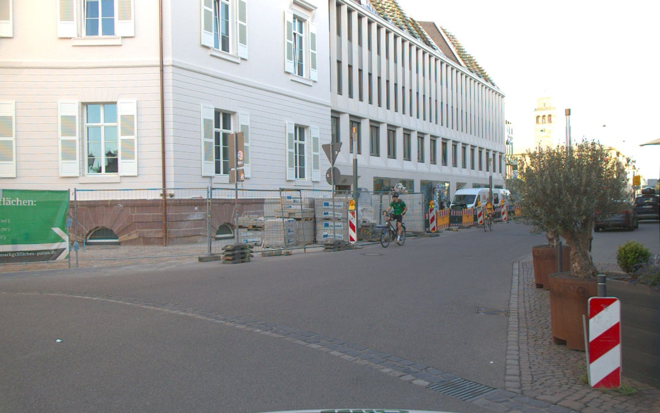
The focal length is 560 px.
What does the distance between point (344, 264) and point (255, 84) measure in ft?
44.0

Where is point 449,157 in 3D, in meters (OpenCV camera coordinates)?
(9.97, -3.76, 48.55)

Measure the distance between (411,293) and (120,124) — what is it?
50.2 ft

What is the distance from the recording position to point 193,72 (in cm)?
2183

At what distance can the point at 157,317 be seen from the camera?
7.70m

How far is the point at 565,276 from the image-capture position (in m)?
6.50

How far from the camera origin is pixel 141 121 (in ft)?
69.2

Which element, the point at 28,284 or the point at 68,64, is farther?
the point at 68,64

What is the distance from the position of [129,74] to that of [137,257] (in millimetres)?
7357

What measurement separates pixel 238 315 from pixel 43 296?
3924 millimetres

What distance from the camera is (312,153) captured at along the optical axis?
28.9m

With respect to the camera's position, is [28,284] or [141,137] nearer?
[28,284]

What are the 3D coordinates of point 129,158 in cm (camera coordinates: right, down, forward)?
(-783, -162, 2107)

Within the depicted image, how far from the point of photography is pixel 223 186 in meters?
23.2

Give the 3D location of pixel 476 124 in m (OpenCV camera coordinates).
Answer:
(14.14, -7.47, 55.41)

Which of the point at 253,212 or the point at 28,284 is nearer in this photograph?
the point at 28,284

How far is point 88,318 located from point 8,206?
312 inches

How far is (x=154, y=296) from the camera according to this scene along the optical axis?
9.43 metres

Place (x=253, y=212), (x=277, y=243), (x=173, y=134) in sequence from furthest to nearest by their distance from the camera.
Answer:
1. (x=253, y=212)
2. (x=173, y=134)
3. (x=277, y=243)

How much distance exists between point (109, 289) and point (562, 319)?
25.4ft

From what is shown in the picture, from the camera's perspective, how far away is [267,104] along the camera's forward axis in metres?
25.8

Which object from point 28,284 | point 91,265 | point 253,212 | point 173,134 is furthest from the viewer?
point 253,212

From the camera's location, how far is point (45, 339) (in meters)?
6.38
